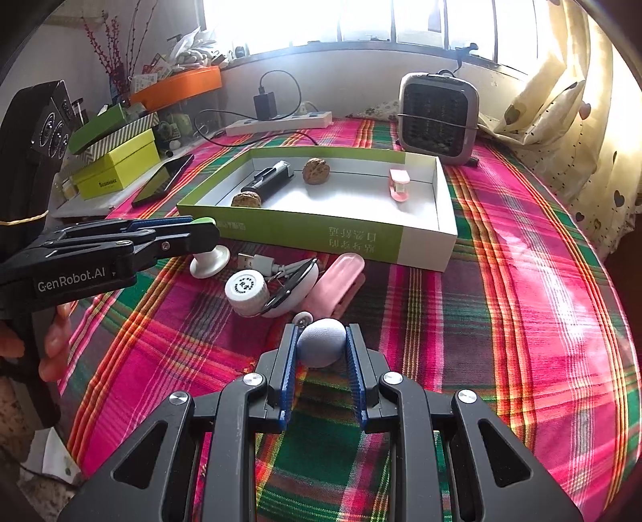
less depth (the point at (348, 92) vs the point at (445, 331)): The point at (445, 331)
the point at (245, 160) to the point at (162, 386) dist: 276mm
nearest to cam (the point at (245, 160)|the point at (218, 361)): The point at (218, 361)
3D distance between the point at (445, 331) and the point at (348, 92): 631mm
